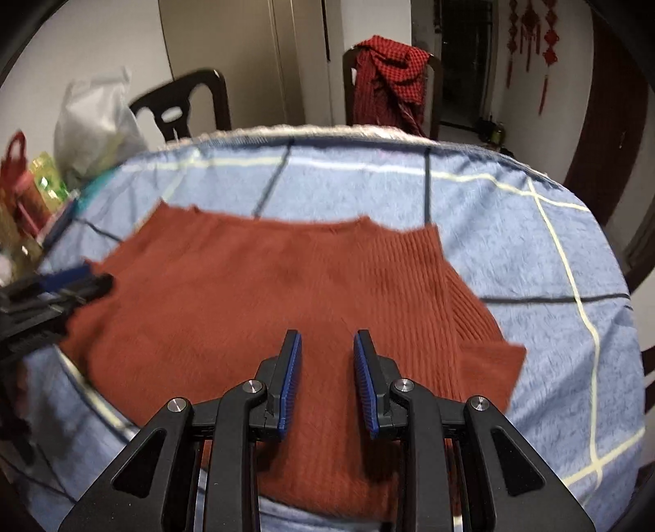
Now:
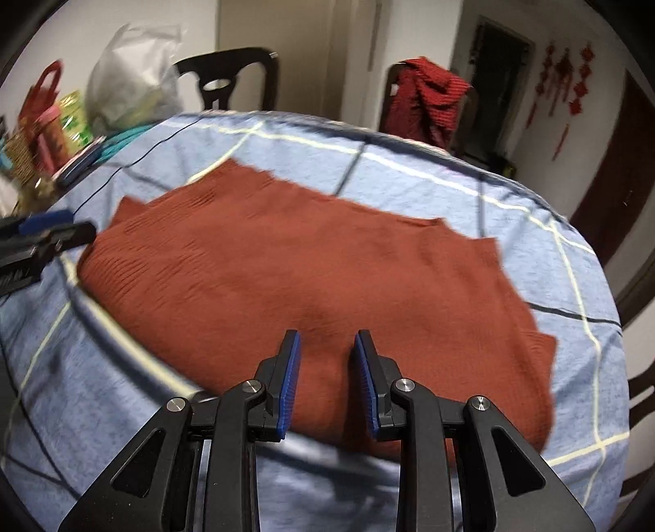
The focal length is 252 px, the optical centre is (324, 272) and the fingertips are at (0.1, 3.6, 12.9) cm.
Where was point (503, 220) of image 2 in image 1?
[458, 197]
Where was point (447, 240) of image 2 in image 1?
[374, 240]
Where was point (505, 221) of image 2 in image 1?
[460, 197]
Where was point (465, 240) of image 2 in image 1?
[395, 236]
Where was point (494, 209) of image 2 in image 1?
[448, 185]
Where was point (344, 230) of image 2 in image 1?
[264, 252]
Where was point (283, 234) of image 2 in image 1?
[205, 270]
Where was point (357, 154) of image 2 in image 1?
[282, 161]
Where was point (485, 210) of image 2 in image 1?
[432, 190]
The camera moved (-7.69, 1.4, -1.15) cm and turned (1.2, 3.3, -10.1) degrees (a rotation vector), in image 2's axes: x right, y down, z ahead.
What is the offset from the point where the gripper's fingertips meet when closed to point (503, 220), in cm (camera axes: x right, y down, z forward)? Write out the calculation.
In image 1: (458, 197)
Lens distortion: too large to triangulate
Depth by eye ≈ 23.4 cm
Right of the camera ≈ 20.8 cm
Down from the camera ≈ -6.1 cm
Offset = (right, down, depth) − fingertips = (20.8, -6.1, 23.4) − (0.1, 3.6, 12.9) = (20.7, -9.7, 10.5) cm
Would closing now pinch that exact spot? no
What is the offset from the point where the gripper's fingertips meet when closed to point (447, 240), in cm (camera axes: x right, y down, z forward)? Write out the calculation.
In image 1: (374, 240)
Lens distortion: too large to triangulate
Depth by eye ≈ 18.5 cm
Right of the camera ≈ 9.9 cm
Down from the camera ≈ -2.6 cm
Offset = (right, down, depth) − fingertips = (9.9, -2.6, 18.5) − (0.1, 3.6, 12.9) = (9.8, -6.2, 5.6) cm
Would closing now pinch that exact spot? no
